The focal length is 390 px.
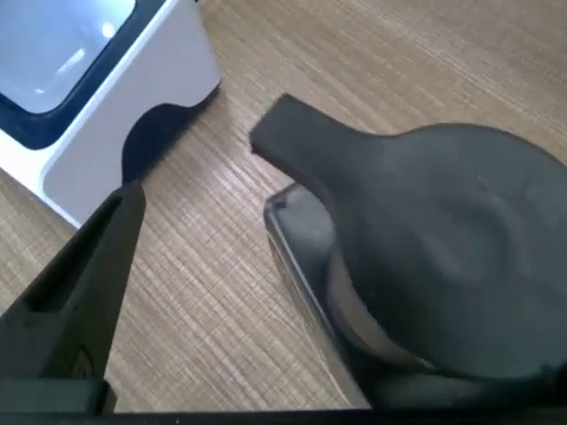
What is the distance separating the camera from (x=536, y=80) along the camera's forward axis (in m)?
0.218

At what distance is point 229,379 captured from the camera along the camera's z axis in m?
0.166

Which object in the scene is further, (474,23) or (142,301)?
(474,23)

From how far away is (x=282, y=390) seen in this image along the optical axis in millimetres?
164

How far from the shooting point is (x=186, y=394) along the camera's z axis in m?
0.164

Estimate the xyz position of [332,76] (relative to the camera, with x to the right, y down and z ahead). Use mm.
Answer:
(28, -77, 223)

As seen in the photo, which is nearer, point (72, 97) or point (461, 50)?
point (72, 97)

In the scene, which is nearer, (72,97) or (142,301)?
(72,97)

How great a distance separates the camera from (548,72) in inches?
8.66

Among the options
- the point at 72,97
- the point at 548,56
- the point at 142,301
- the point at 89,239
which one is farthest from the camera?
the point at 548,56

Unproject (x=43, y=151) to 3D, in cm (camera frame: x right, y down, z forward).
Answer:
(-8.9, -2.3, 14.0)

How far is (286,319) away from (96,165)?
0.105 m

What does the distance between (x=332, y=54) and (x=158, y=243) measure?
14.5 cm

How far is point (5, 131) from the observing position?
5.74 inches

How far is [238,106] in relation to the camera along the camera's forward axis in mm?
215

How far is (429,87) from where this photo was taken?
0.218 meters

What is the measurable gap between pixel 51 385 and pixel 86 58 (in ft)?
0.450

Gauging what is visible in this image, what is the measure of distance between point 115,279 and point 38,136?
82 millimetres

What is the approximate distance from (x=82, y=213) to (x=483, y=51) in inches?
9.03

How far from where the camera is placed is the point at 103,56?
0.146 m

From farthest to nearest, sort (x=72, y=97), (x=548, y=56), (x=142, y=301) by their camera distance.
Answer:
(x=548, y=56) → (x=142, y=301) → (x=72, y=97)

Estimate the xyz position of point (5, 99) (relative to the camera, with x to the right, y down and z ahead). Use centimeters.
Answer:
(-11.2, -4.5, 15.1)

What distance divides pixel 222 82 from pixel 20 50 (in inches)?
3.89
